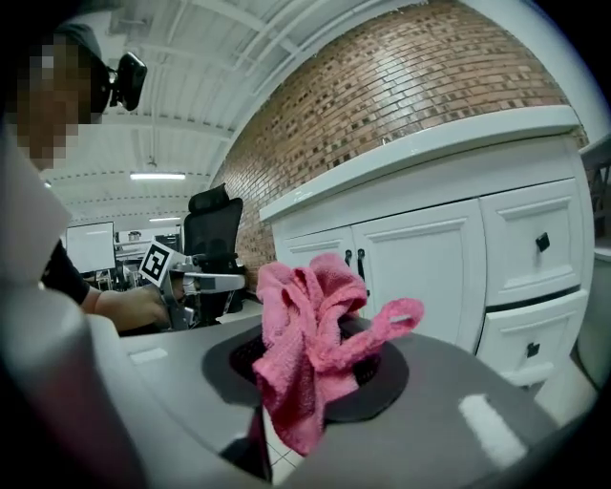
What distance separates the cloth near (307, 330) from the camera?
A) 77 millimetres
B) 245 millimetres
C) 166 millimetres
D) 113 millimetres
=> A
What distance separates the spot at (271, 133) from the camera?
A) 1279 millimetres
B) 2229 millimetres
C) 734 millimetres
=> A
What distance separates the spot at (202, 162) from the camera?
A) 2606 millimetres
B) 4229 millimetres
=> A
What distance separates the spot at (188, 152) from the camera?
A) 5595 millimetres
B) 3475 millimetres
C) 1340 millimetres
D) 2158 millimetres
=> D
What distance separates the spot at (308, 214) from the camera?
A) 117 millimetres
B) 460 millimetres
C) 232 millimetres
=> B
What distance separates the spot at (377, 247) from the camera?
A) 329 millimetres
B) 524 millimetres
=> A
